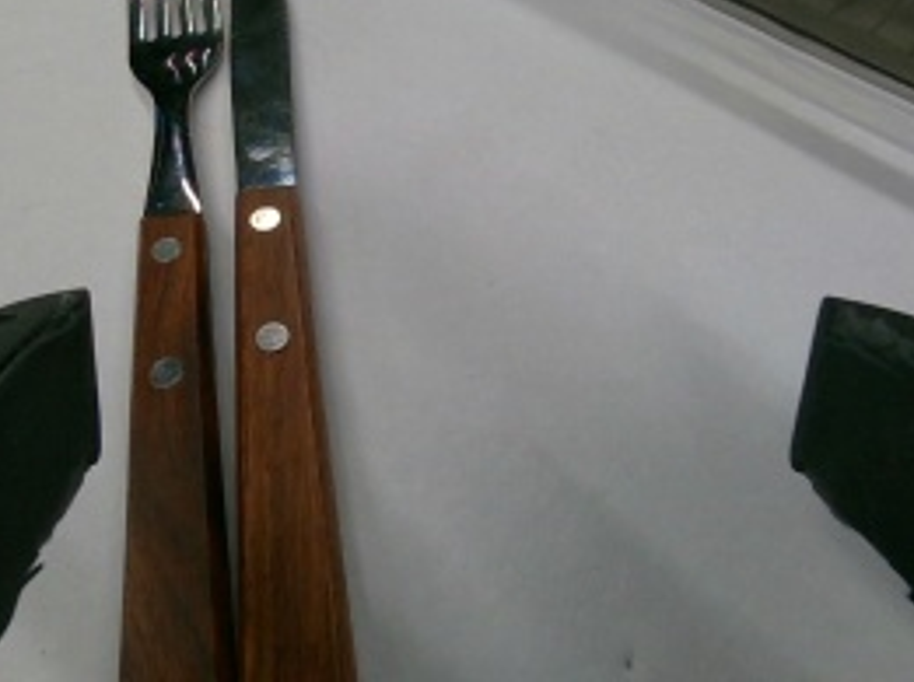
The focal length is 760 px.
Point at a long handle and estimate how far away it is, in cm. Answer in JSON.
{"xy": [180, 610], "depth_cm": 10.8}
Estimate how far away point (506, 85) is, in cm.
18.1
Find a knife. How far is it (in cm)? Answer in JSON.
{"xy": [292, 582], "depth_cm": 10.8}
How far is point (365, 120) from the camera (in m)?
0.176
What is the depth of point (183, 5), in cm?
20.2
